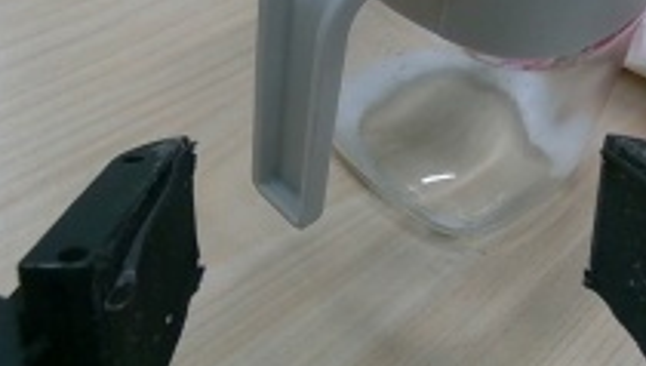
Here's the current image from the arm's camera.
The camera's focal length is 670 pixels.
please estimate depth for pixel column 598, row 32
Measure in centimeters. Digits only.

14.5

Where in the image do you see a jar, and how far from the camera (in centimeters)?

column 462, row 124, 23.1 centimeters

